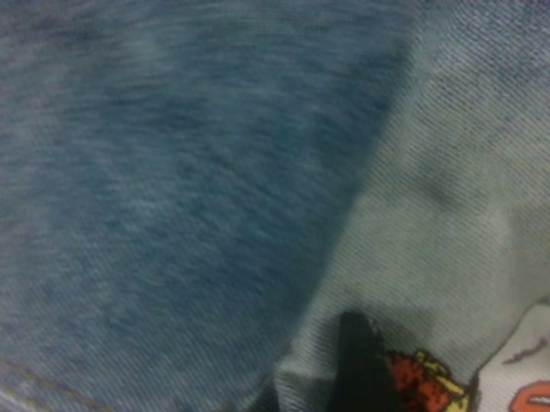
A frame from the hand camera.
Camera-to-surface at <396, 196> range (m)? Digits only. 0.124
Give me the range from the camera to the surface at <499, 156>. Answer in m. Digits only. 0.121
Let me know whether the surface at <484, 203> is farther from the camera than 0.05m. Yes or no? Yes
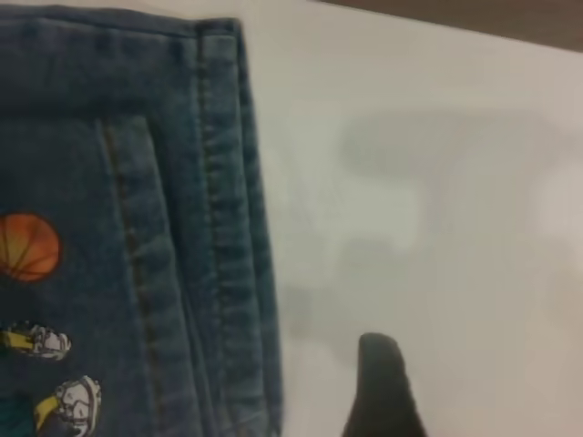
Camera-to-surface at <198, 314> range (m)? Digits only. 0.256
Give me the range from the camera to the surface at <526, 418>. Answer in m. Digits only. 0.264
Let me know whether the surface at <428, 237> is farther from the camera than 0.1m. Yes or no? Yes
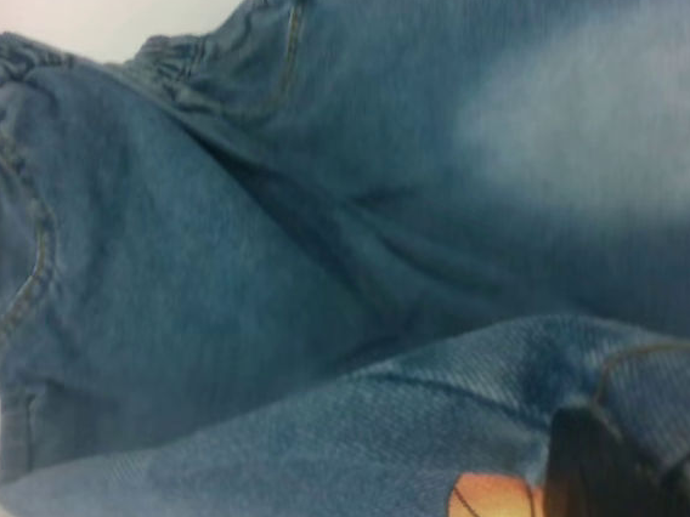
Camera-to-surface at <605, 453> range (m)? Digits only. 0.108
Give me the range from the camera to the surface at <85, 1>. Answer in m. Digits only. 0.613
Let me know whether the surface at <162, 3> is farther from the camera than 0.39m. Yes or no? Yes
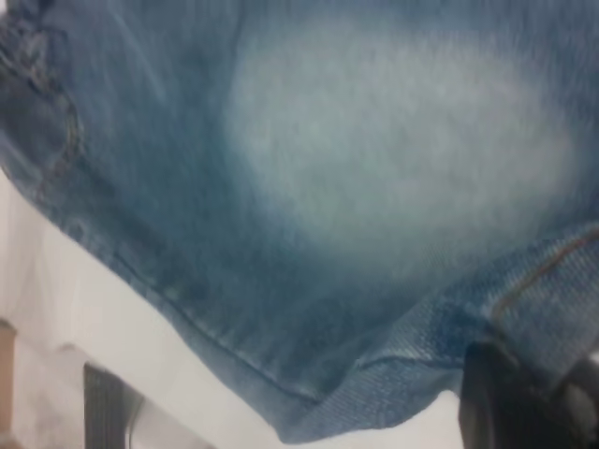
Camera-to-surface at <87, 279> range (m)? Digits only. 0.442
Give me the range from the camera to the surface at <49, 436>. Answer in m. Digits only. 1.464
Let me know whether the surface at <36, 243> is farther from the camera than 1m. Yes or no? No
